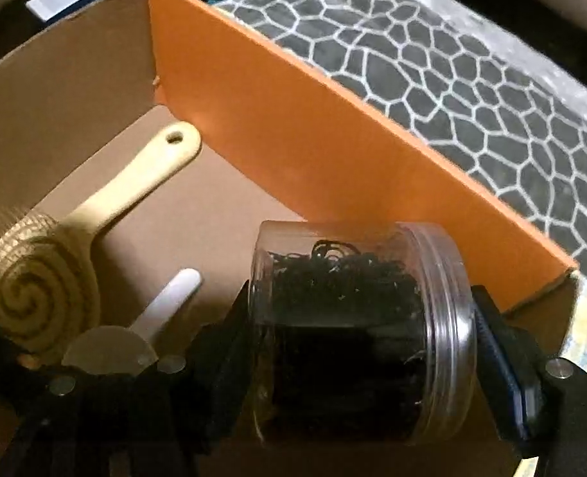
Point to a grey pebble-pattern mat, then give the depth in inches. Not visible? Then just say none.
<535, 117>, 10.6 inches

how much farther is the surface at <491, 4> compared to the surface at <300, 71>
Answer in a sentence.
Taking the surface at <300, 71> as the reference, the surface at <491, 4> is farther away by 20.2 inches.

